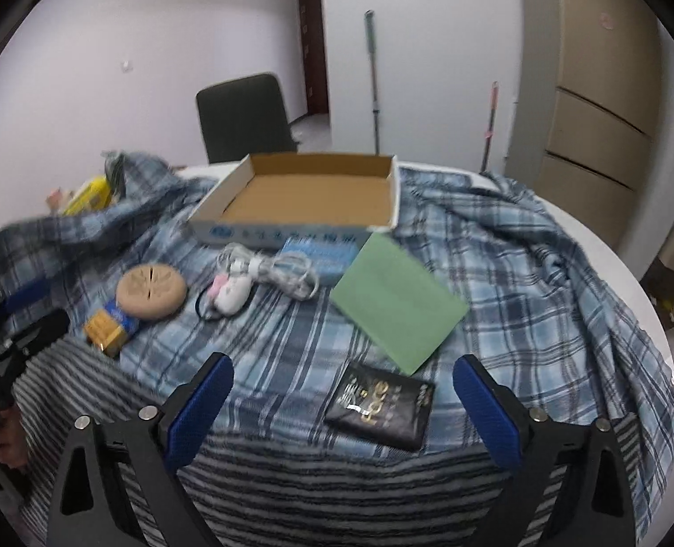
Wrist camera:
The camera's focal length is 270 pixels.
### what's the real distance the spot at pixel <508, 167> to the spot at pixel <327, 243>
Give it in centimetres. Spell it out.
one hundred thirty-three centimetres

### What's the length of the vector from the spot at pixel <427, 101> to the spot at pixel <396, 84> (centimetres)? Spell it out.
seventeen centimetres

### Depth ordering question: the spot at pixel <229, 319> in front of the spot at pixel <427, 101> relative to the camera?
yes

### Does the spot at pixel <396, 84> lie farther from the camera than the spot at pixel <326, 484>?
yes

### Tell me the distance from the camera to the spot at pixel <483, 226>. Give it in centimetres. Spell it out.
thirty-one centimetres

### what is distance of the spot at pixel <508, 167> to the camera
Give it in centimetres. Spell it out.
one hundred twelve centimetres

### distance camera the spot at pixel <327, 243>
Give it in centimetres. Spell it out.
twenty-seven centimetres

